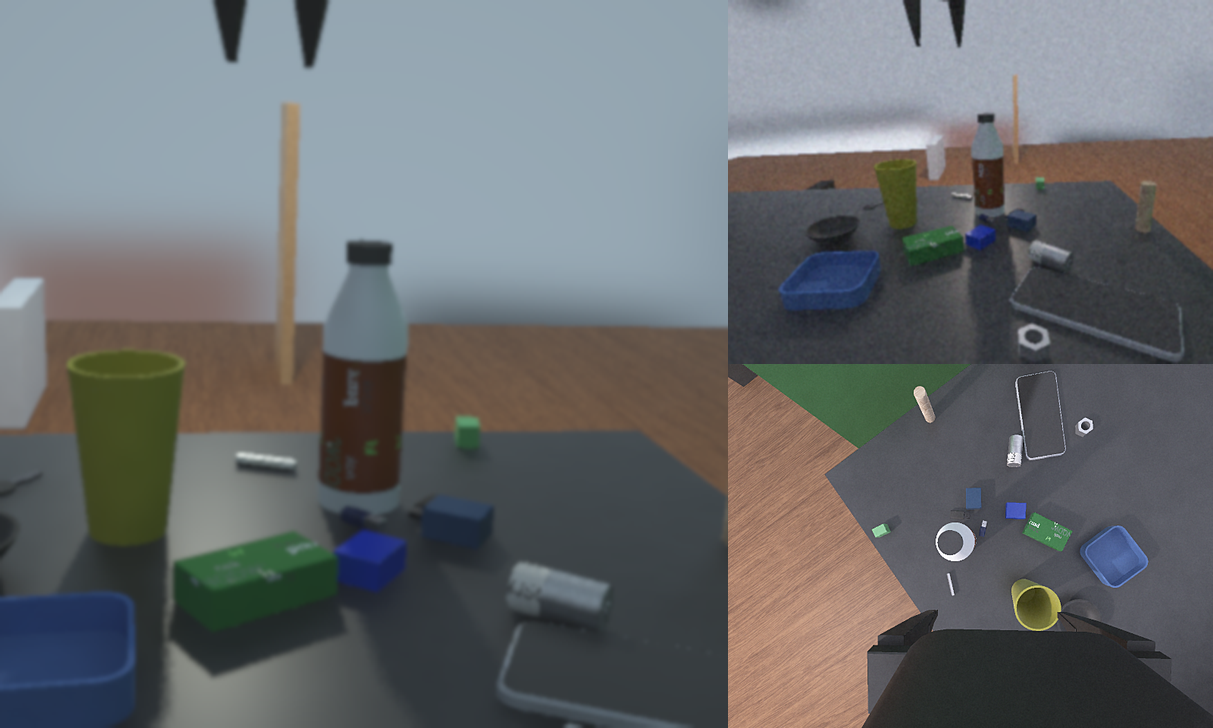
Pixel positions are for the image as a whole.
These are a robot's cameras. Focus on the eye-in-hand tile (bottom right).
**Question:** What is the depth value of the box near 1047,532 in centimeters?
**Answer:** 40.3 centimeters.

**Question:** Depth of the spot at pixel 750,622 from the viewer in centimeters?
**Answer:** 131.9 centimeters.

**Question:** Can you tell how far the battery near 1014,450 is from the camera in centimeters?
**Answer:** 39.8 centimeters.

